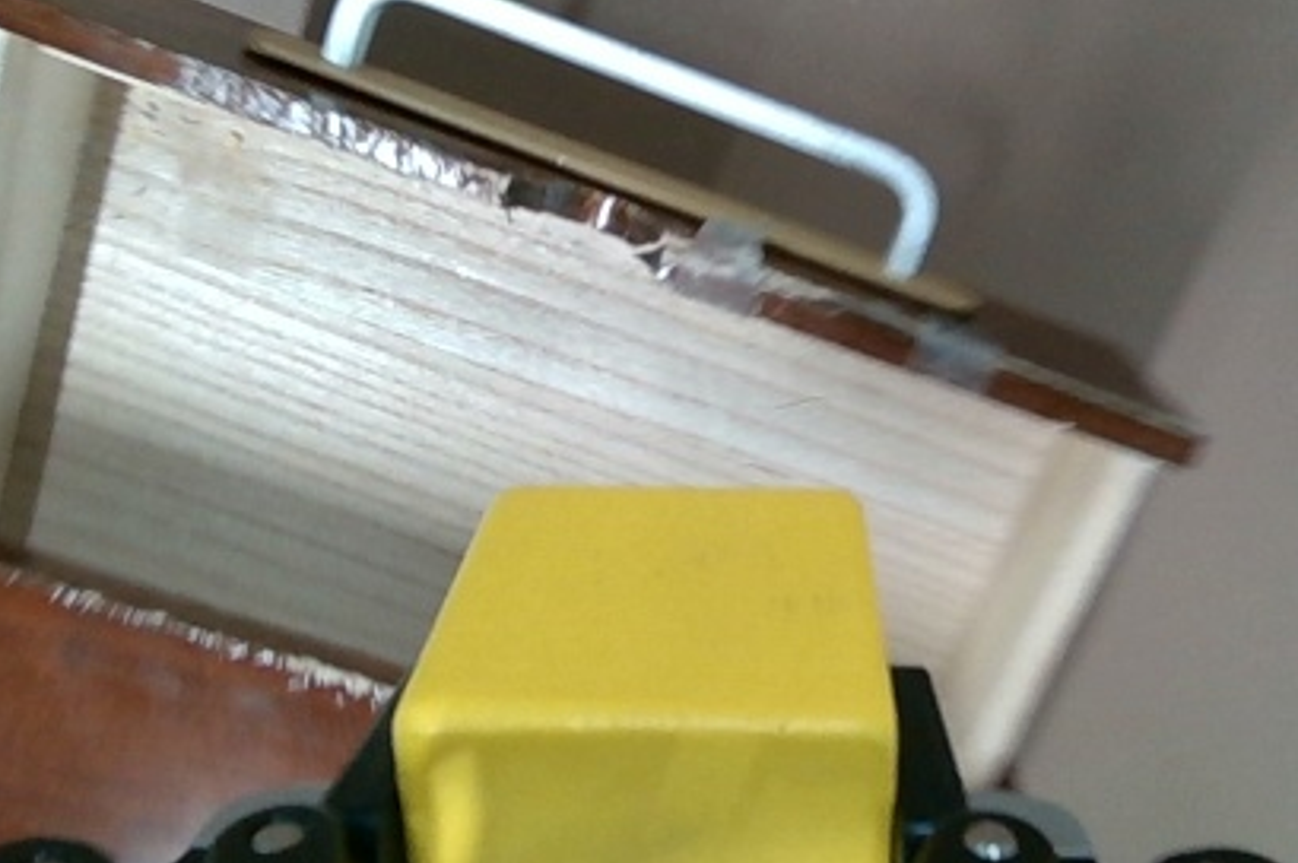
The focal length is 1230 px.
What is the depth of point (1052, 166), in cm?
47.9
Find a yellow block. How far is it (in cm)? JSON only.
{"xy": [645, 728], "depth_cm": 11.7}
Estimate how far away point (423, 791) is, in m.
0.12
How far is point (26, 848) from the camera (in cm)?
11.3
